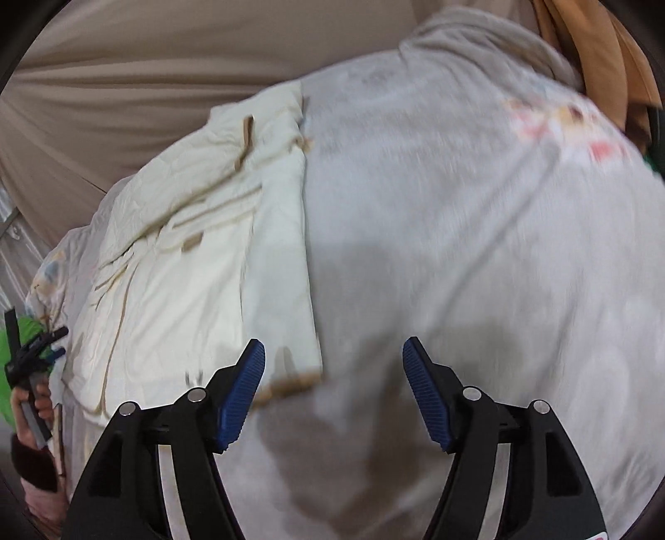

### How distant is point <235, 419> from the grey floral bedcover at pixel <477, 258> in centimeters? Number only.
15.7

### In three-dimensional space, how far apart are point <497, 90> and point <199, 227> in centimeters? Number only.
44.4

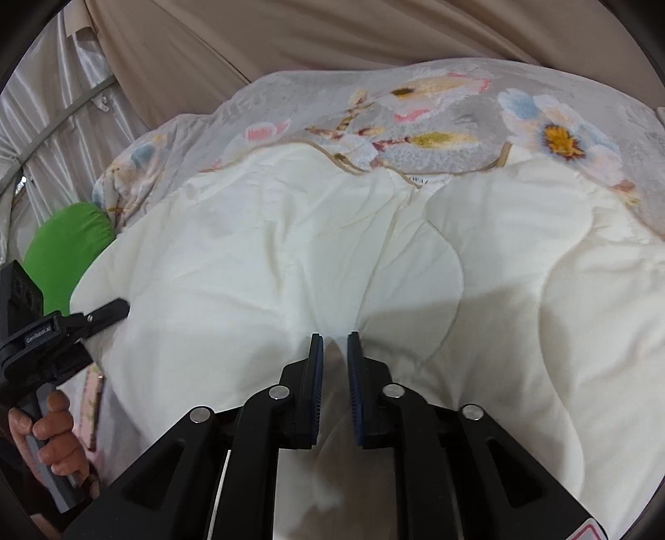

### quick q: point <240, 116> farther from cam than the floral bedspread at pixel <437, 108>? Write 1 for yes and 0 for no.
1

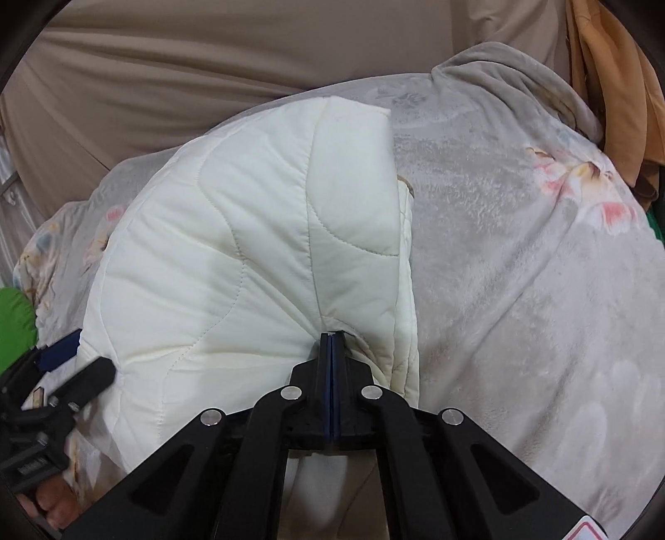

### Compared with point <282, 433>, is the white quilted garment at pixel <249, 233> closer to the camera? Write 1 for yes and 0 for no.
0

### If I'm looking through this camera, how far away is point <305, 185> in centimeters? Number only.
12.2

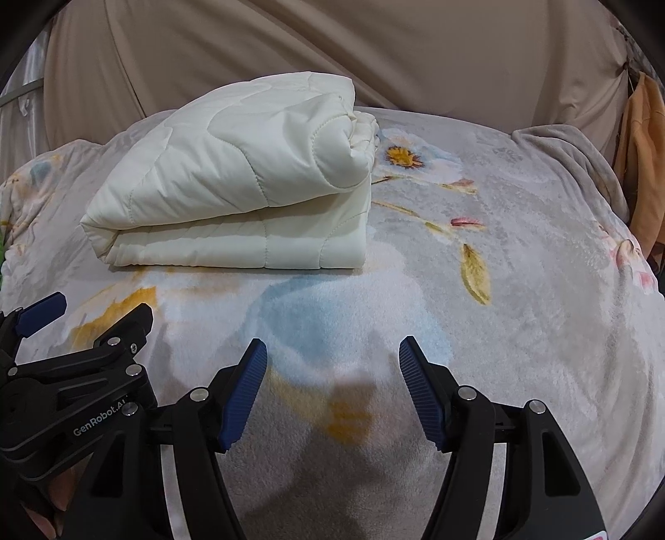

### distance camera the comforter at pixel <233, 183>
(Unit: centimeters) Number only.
12.7

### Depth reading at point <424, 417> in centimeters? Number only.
7.9

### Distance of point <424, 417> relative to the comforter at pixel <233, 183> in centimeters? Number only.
14.4

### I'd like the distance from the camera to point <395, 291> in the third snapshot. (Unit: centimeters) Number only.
11.8

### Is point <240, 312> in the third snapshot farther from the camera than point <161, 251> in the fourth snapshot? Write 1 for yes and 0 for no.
0

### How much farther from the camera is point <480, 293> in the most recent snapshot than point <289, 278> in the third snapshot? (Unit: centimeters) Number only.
5.3

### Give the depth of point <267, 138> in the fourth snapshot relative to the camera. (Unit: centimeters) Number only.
11.9

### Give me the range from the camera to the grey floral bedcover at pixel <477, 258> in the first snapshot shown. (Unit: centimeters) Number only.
14.5

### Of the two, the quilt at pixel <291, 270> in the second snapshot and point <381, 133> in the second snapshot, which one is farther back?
point <381, 133> in the second snapshot

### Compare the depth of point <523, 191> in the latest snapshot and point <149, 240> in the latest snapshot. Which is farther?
point <523, 191> in the latest snapshot

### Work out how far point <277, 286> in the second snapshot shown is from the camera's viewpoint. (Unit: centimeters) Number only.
15.1

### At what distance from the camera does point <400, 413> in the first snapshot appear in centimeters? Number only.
11.6

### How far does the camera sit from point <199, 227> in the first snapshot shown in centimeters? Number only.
25.9

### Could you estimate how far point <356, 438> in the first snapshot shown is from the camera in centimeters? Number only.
11.6

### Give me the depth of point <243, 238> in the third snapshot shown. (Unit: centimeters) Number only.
11.9

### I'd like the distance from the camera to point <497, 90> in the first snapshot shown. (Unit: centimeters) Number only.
23.8

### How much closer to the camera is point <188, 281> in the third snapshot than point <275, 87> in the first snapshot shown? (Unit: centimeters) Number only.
23.8

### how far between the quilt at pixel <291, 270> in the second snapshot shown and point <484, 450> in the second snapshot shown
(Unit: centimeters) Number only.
13.6

